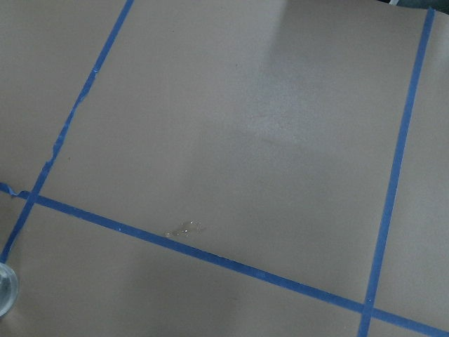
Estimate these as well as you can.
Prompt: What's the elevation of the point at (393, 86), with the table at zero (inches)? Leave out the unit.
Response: 0.0

